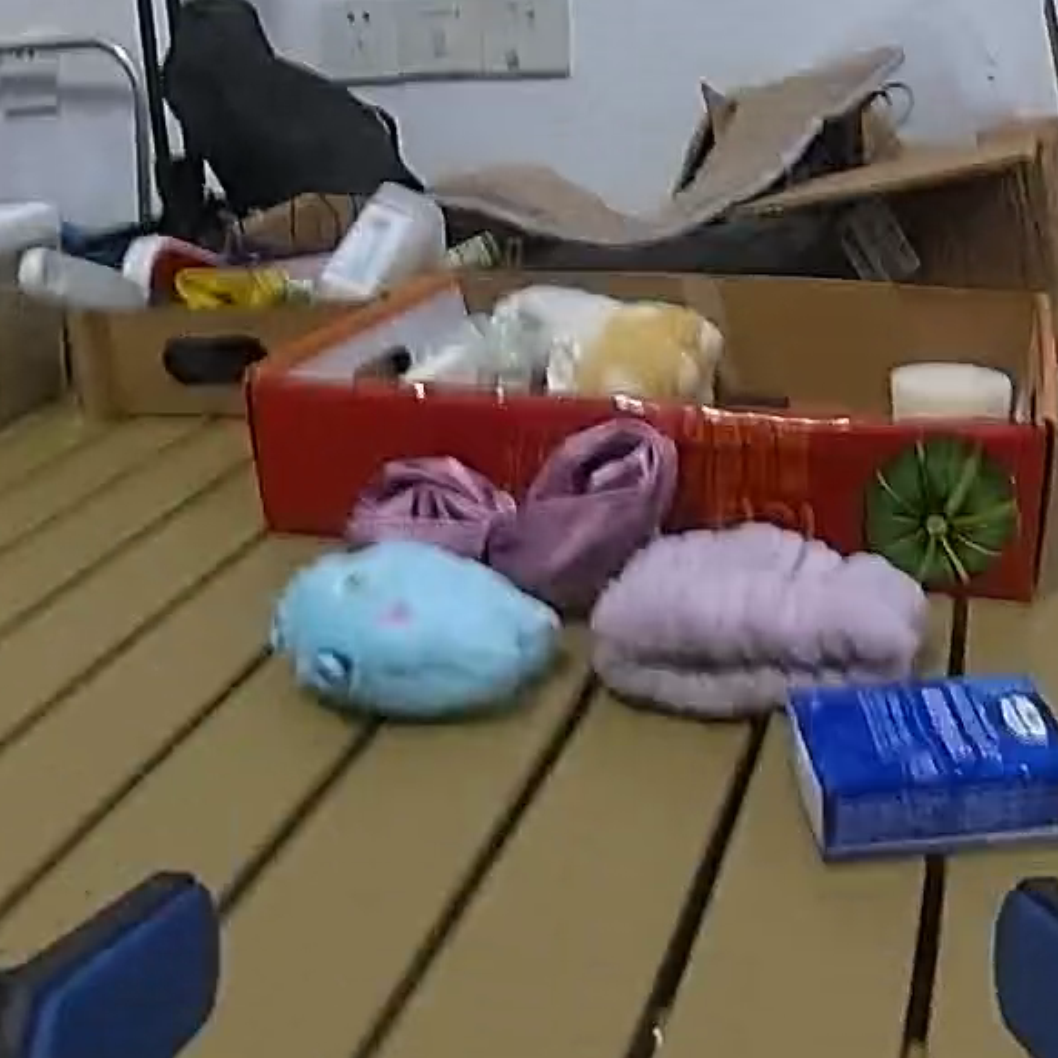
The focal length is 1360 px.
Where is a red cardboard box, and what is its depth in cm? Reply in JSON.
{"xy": [806, 448], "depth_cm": 49.0}
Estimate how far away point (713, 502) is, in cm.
51.1
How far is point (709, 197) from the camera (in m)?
0.834
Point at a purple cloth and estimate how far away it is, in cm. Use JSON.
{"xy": [735, 620], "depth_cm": 41.9}
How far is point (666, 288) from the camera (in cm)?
71.8
